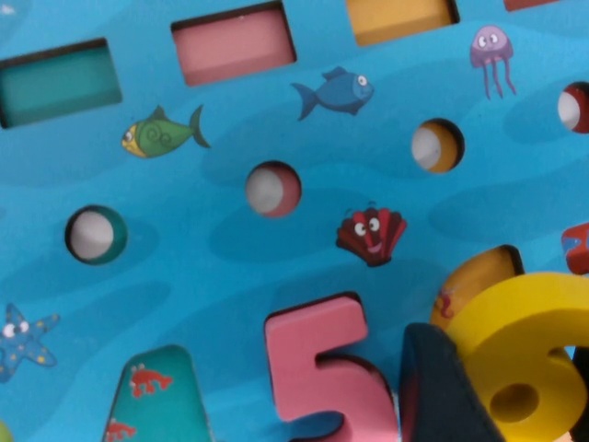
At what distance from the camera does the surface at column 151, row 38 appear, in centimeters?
Roughly 11.9 centimeters.
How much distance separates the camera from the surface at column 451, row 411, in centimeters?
Estimated at 8.1 centimeters.
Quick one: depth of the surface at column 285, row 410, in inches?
About 4.7 inches from the camera.
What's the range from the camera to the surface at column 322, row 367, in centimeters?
Close to 12.1 centimeters.
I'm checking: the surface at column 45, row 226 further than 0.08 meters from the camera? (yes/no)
yes
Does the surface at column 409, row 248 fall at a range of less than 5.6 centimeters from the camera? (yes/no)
no
